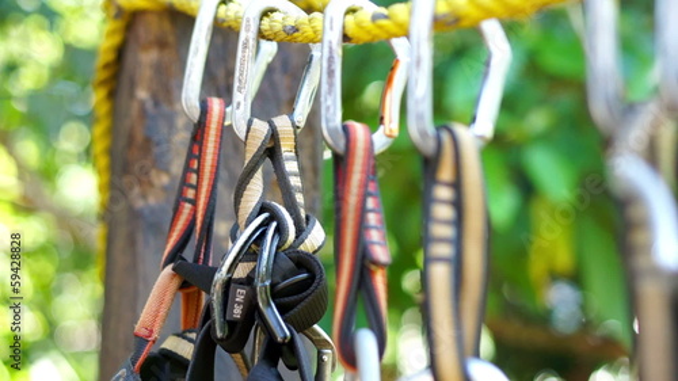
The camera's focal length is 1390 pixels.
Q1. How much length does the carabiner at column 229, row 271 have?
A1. I make the carabiner at column 229, row 271 about 10.4 centimetres.

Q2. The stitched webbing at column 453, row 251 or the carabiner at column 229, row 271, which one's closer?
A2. The stitched webbing is in front.

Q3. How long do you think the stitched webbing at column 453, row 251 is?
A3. Probably 17.0 centimetres.

